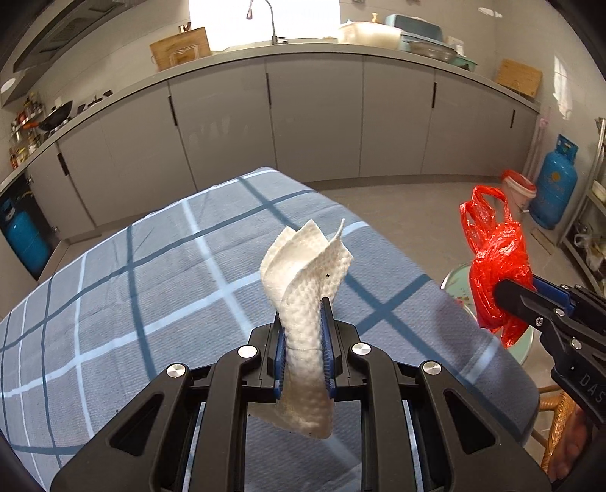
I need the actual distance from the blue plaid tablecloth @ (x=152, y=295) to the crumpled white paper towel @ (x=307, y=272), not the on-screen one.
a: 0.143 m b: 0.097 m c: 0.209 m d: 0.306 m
c
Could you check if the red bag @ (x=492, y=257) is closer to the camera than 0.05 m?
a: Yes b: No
b
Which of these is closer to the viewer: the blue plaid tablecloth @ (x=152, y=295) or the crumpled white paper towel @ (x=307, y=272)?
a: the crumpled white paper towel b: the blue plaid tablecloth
a
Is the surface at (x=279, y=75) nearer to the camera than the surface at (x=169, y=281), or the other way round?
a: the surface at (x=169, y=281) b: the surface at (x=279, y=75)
a
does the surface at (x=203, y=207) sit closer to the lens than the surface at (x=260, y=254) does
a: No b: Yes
a
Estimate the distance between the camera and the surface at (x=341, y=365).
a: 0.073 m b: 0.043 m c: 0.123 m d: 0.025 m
a
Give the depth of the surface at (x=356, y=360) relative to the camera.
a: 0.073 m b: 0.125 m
a
